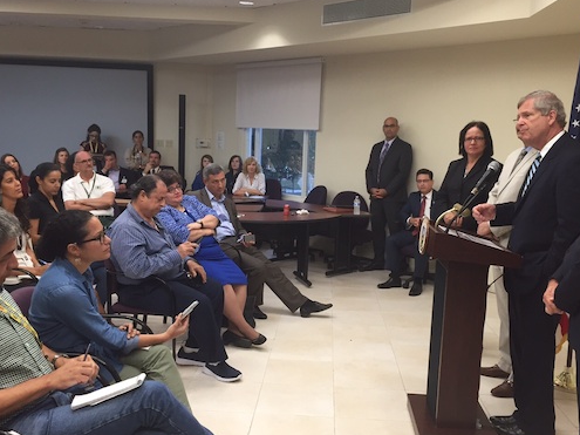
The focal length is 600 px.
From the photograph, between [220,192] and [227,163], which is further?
[227,163]

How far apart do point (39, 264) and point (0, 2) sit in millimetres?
5463

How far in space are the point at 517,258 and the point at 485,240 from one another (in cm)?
18

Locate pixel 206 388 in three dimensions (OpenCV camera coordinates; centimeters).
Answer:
(-49, 101, 353)

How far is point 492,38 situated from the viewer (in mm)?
6061

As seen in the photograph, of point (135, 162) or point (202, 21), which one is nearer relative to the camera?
point (202, 21)

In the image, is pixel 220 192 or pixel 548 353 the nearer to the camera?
pixel 548 353

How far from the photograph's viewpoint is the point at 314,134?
8.50m

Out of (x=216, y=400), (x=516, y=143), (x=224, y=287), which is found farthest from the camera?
(x=516, y=143)

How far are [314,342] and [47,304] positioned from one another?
2447 mm

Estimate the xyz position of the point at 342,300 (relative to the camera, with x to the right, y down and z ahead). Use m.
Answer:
(0.50, 0.79, 5.62)

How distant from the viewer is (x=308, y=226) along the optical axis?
6064 millimetres

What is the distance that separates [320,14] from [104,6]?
2839 mm

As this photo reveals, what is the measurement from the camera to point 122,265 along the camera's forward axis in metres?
3.55

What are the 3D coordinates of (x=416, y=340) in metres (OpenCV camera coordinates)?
(0.97, 0.94, 4.52)

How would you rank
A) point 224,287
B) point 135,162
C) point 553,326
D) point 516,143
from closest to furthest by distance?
point 553,326
point 224,287
point 516,143
point 135,162

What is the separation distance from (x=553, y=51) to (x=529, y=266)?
3.73m

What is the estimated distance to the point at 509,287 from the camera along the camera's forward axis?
2.91 metres

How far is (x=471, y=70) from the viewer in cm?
649

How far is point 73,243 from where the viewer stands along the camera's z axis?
235 cm

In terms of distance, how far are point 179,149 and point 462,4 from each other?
5685mm

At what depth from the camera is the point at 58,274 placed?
91.2 inches

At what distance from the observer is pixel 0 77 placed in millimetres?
9930
